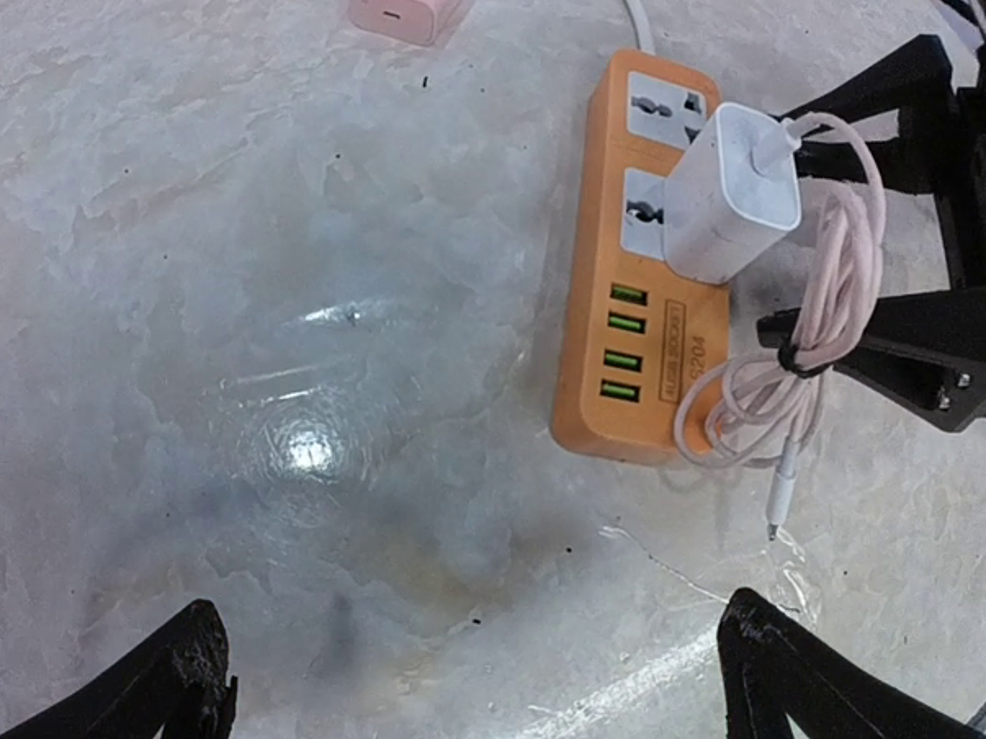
[request] Left or right: which lateral move takes the gripper toward the orange power strip?
[reply] Right.
[request] For moving the white charger plug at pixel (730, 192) to the orange power strip, state the direction in the image: up or down.
[reply] Down.
[request] Give the sideways direction in the photo in which the white charger plug must be moved to align with the gripper.
[reply] Left.
